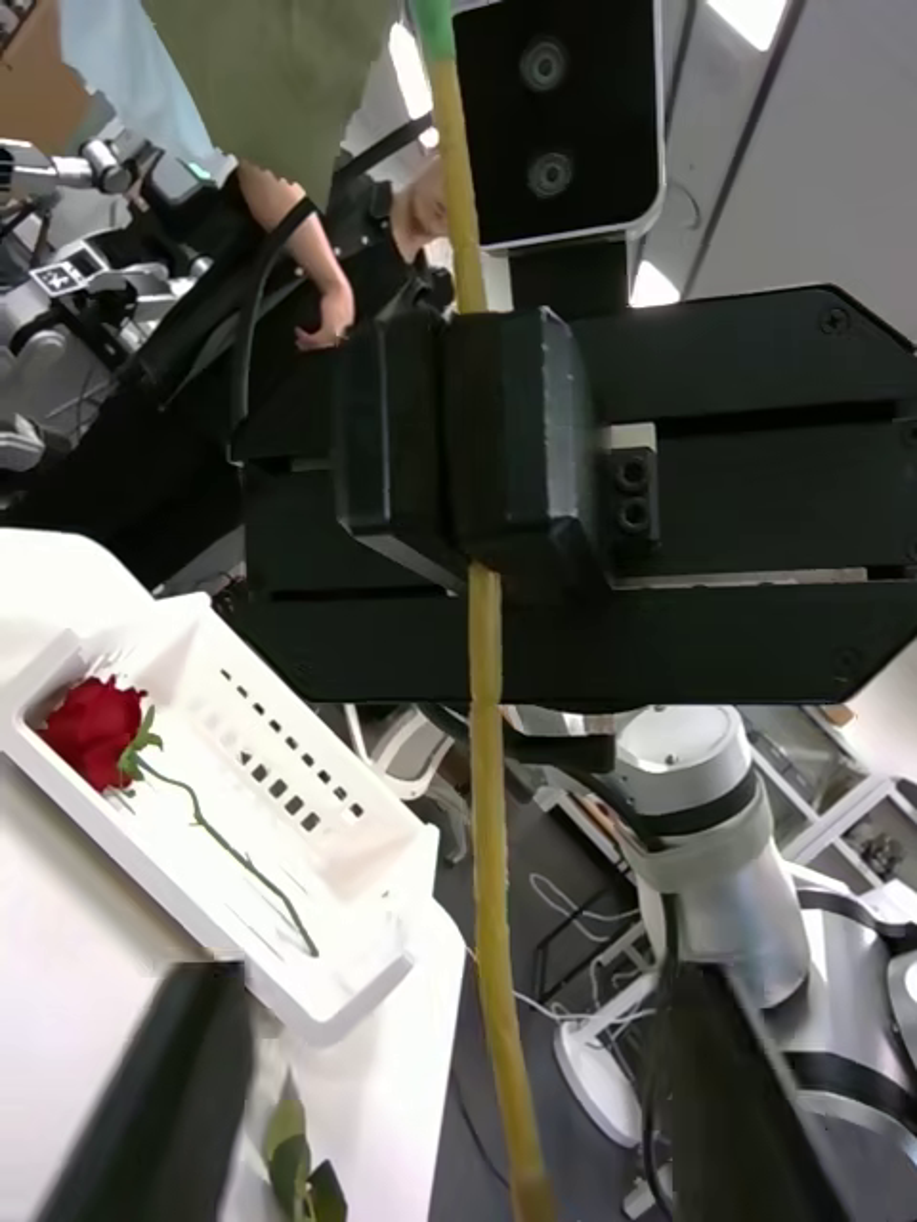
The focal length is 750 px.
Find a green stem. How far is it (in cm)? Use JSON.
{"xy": [199, 816], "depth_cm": 70.3}
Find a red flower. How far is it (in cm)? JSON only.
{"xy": [94, 728], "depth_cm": 58.1}
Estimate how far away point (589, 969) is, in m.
3.451
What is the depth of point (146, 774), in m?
0.686
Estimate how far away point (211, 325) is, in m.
1.523
